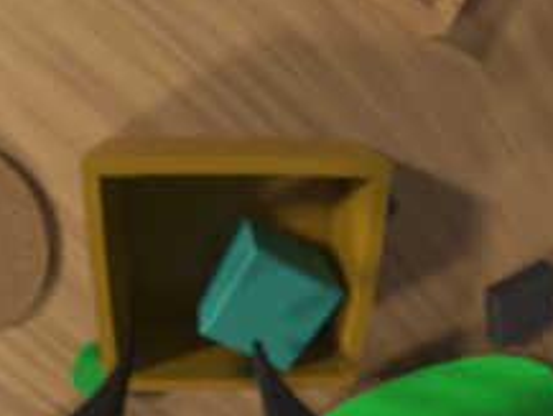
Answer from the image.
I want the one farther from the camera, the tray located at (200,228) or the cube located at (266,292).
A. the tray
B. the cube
A. the tray
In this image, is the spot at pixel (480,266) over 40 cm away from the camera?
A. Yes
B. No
B. No
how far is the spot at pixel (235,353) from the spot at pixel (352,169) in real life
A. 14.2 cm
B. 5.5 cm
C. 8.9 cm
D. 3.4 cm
C. 8.9 cm
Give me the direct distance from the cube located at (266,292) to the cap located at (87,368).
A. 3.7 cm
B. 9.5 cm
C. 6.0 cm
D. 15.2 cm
B. 9.5 cm
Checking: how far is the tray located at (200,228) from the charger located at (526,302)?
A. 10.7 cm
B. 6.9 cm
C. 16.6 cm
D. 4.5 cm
C. 16.6 cm
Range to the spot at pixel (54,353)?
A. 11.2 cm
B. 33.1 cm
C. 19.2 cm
C. 19.2 cm
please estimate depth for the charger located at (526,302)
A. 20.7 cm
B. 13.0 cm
A. 20.7 cm
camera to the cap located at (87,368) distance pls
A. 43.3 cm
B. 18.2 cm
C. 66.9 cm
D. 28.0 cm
B. 18.2 cm
